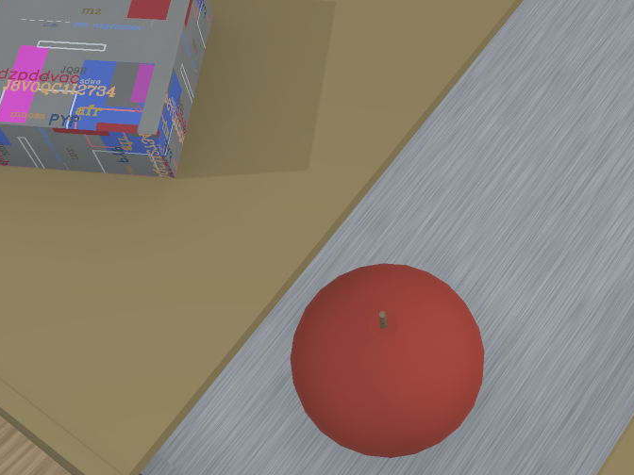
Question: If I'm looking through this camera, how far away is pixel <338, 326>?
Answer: That's 37.7 cm.

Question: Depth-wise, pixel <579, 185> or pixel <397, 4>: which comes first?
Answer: The nearer one is pixel <397, 4>.

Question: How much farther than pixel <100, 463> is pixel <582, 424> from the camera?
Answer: Around 12.0 cm deeper.

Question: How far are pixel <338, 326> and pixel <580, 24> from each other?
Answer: About 23.3 cm, straight-line.

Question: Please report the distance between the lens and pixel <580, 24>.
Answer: Looks like 51.4 cm.

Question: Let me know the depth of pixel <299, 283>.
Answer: Approximately 46.2 cm.

